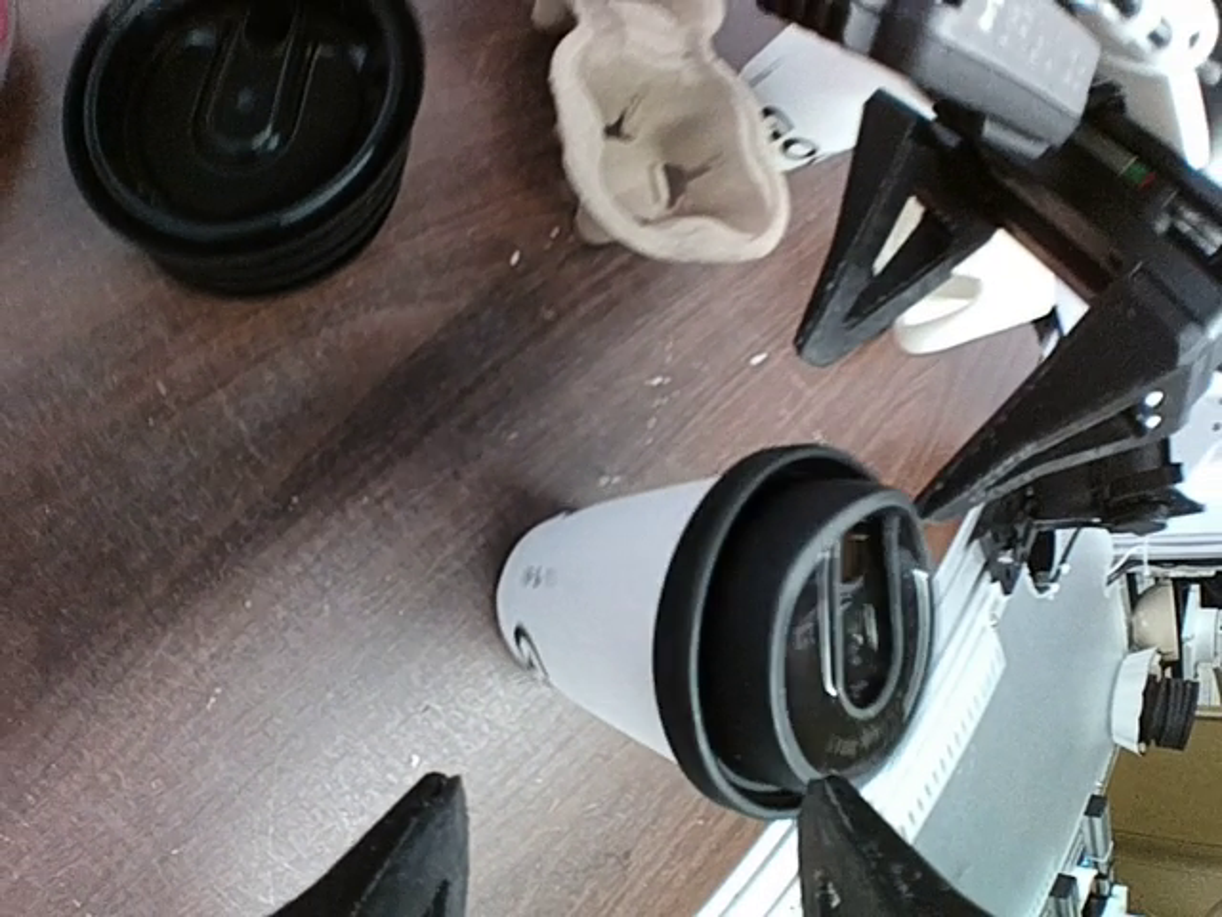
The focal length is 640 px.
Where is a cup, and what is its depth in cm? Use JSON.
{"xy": [739, 616], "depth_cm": 11.3}
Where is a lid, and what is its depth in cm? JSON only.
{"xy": [239, 128], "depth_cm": 12.3}
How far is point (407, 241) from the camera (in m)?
0.20
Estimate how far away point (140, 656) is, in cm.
14.8
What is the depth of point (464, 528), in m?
0.21
